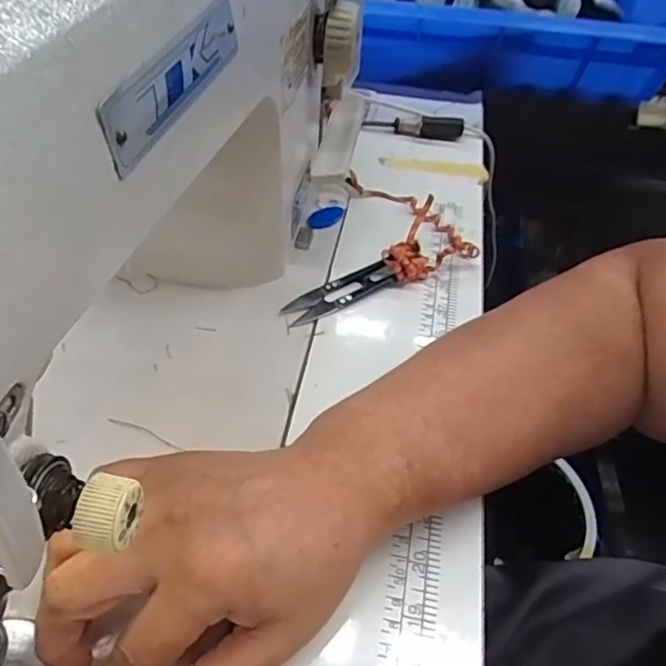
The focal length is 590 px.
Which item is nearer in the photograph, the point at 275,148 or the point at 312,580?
the point at 312,580

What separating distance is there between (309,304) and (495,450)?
16.7 centimetres

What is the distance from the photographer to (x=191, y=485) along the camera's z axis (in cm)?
23.8

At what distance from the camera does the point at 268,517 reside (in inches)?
9.03

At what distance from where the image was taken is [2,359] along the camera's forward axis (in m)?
0.14

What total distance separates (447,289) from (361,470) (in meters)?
0.20

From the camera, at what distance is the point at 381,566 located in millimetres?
276

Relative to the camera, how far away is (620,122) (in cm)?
63.1

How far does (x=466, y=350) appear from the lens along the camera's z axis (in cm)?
30.8

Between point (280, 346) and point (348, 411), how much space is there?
10.7 cm

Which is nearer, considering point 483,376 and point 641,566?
point 483,376

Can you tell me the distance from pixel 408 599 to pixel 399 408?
3.35 inches

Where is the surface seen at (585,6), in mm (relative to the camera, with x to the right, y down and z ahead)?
(286, -369, 686)

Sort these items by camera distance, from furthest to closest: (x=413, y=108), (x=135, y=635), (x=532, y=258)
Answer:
(x=532, y=258) → (x=413, y=108) → (x=135, y=635)

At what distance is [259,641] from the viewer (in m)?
0.23

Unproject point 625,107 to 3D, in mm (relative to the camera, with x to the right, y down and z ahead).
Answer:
(298, -229, 614)

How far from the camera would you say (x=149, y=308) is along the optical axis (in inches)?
15.12

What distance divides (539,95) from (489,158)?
0.11m

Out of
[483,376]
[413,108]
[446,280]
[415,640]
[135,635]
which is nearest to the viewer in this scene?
[135,635]

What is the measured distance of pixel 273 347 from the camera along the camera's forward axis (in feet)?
1.22

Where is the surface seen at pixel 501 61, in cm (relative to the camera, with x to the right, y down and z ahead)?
(16.6, -26.7, 59.5)

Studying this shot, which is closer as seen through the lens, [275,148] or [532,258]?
[275,148]

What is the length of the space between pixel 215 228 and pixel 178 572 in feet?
0.76
